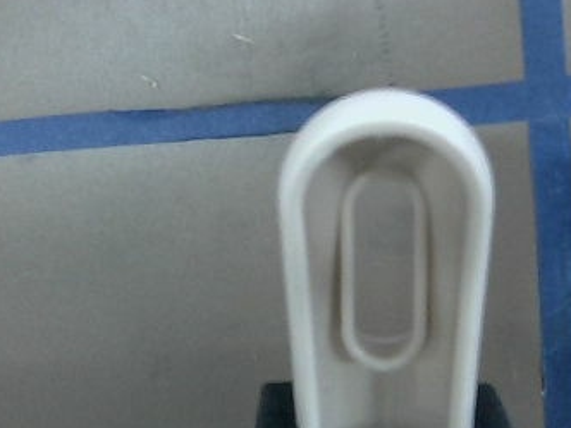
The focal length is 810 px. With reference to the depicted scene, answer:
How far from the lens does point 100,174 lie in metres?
0.232

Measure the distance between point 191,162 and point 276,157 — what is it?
0.079 ft

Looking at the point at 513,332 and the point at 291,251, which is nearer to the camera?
the point at 291,251

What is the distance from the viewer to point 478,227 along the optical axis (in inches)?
5.56

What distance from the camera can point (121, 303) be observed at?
0.238 m

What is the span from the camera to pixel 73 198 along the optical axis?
0.235 m

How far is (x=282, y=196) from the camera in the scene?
0.447 feet

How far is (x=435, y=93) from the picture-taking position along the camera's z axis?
0.204 m

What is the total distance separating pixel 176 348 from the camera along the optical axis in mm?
236

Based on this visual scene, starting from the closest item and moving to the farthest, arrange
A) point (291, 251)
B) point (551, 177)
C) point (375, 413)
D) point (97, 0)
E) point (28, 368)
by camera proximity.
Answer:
point (291, 251) → point (375, 413) → point (551, 177) → point (97, 0) → point (28, 368)

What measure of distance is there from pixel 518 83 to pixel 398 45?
32 mm

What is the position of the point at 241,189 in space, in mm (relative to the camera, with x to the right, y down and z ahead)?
(-12, -7, 222)

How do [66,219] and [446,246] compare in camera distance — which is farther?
[66,219]

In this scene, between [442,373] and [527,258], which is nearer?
[442,373]

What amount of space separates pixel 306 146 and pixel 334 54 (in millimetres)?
80

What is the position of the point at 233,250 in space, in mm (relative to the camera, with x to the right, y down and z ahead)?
(-15, 10, 226)

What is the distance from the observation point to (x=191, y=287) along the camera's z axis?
23.1 centimetres

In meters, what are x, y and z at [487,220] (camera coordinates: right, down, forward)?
(0.036, 0.001, 0.142)

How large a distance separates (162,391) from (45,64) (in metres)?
0.100

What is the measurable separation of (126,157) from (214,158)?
26 mm

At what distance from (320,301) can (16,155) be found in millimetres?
130

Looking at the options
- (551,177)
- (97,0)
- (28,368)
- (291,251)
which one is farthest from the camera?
(28,368)

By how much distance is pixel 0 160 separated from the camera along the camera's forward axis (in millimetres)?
239
